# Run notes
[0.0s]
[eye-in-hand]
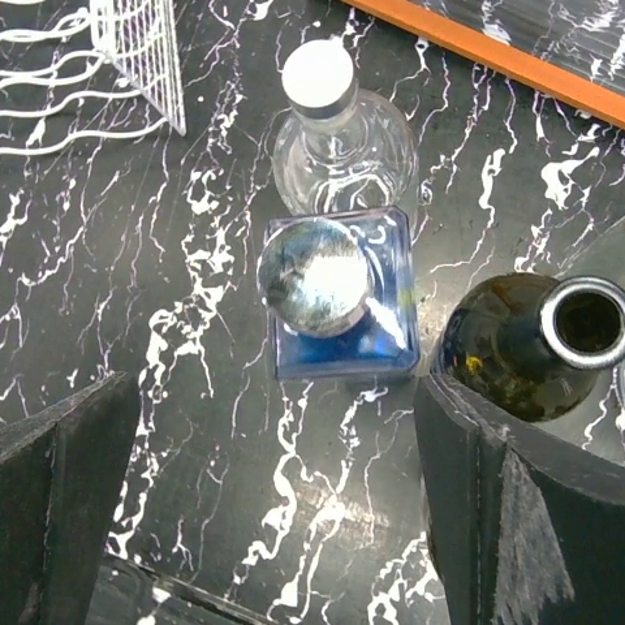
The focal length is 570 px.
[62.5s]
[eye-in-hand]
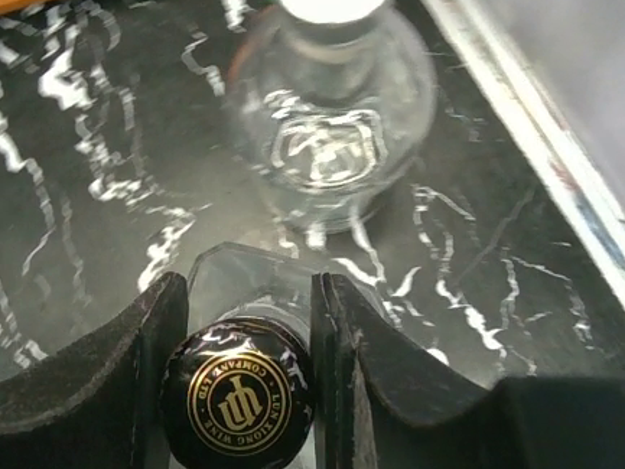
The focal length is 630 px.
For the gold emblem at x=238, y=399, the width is 1.8 cm.
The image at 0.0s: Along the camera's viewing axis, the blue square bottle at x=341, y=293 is 16.3 cm out.
